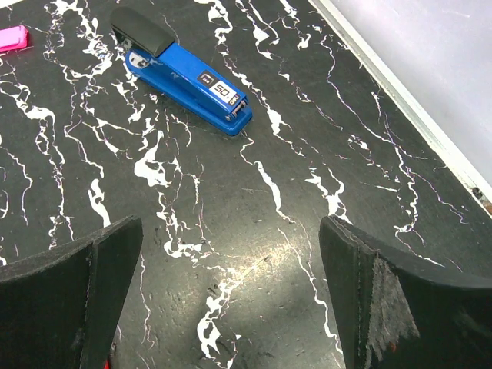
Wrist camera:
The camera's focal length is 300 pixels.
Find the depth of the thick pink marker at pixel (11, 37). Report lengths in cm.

33.4

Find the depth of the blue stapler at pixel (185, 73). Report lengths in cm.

25.8

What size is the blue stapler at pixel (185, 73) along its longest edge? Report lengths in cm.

15.0

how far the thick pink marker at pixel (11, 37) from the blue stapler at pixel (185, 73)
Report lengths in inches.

9.2

